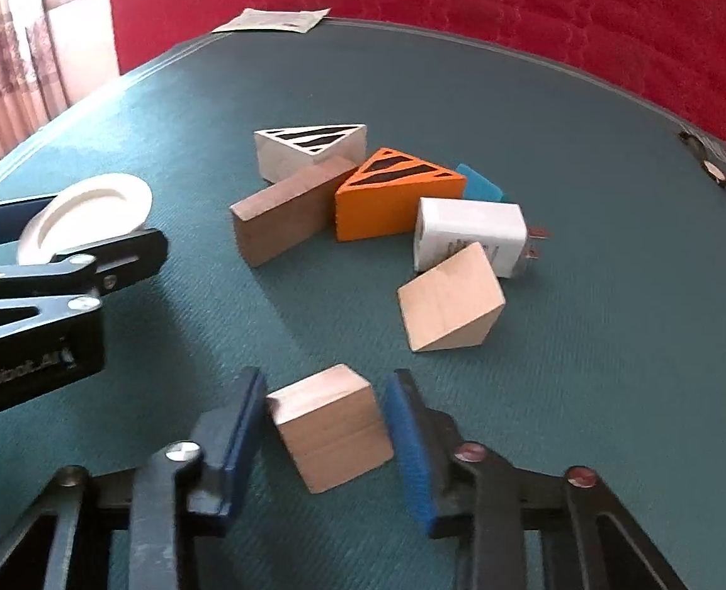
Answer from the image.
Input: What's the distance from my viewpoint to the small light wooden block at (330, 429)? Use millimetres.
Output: It's about 110 mm away.
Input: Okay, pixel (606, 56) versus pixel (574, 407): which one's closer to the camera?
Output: Pixel (574, 407) is closer.
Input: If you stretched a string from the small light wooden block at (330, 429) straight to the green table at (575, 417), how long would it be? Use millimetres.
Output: 93 mm or so.
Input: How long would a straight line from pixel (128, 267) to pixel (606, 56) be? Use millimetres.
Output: My estimate is 584 mm.
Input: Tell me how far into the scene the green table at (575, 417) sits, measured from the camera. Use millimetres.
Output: I'd estimate 128 mm.
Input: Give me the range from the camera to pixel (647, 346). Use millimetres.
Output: Roughly 149 mm.
